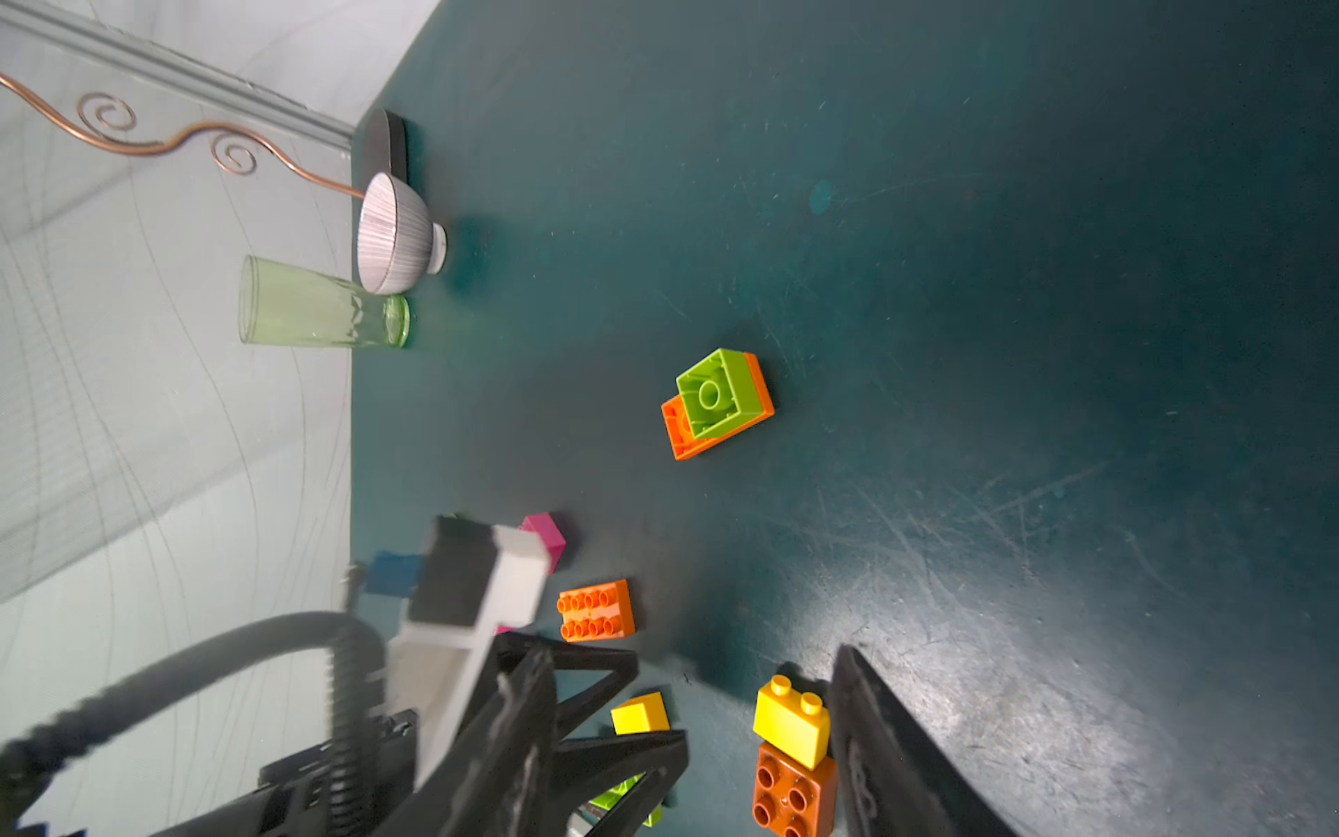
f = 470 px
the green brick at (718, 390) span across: 3.7 centimeters
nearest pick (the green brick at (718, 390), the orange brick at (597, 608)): the green brick
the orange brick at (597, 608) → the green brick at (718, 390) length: 17.4 centimeters
